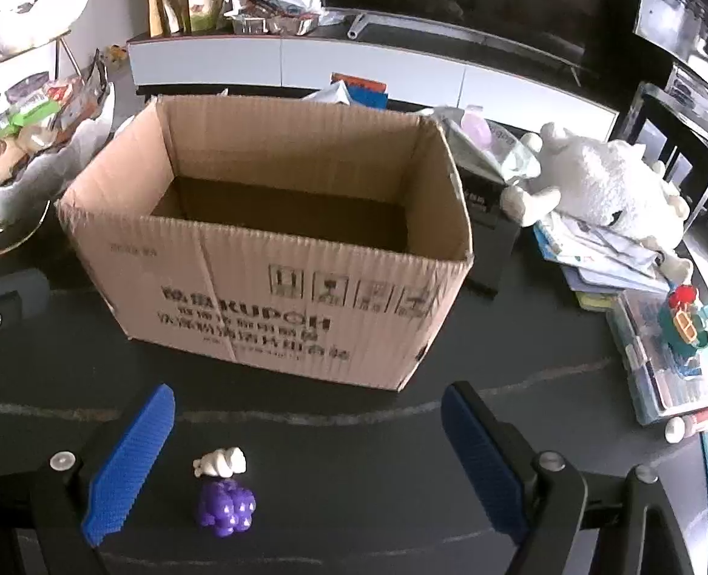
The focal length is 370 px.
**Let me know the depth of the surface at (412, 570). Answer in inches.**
7.9 inches

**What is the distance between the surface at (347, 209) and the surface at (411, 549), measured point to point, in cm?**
26.5 centimeters

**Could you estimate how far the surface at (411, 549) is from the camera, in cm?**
21.0 centimeters

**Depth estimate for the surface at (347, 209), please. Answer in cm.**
30.3 centimeters

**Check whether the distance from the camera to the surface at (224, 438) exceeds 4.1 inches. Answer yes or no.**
yes

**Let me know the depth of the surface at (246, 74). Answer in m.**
1.168 meters

